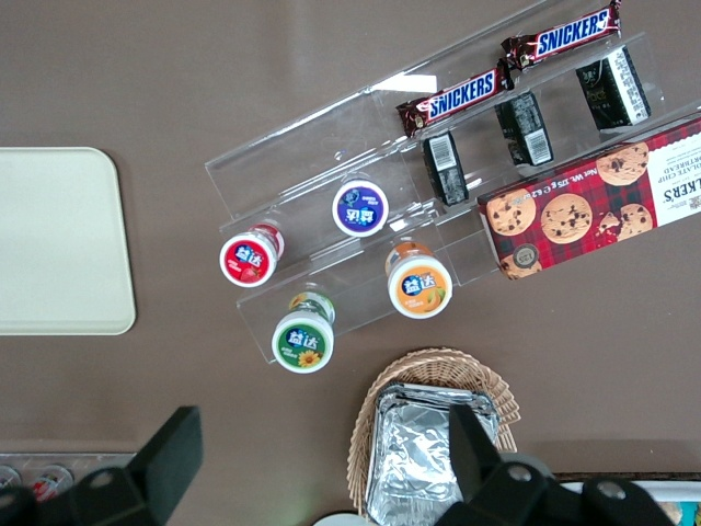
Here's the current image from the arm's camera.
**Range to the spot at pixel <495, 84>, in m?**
0.453 m

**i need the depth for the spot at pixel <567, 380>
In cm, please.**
62.2 cm

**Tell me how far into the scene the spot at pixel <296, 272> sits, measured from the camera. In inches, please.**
22.2 in

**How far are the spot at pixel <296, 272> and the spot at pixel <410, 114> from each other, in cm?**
23.9 cm

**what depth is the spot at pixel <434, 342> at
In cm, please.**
60.7 cm

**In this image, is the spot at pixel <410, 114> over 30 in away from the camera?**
no

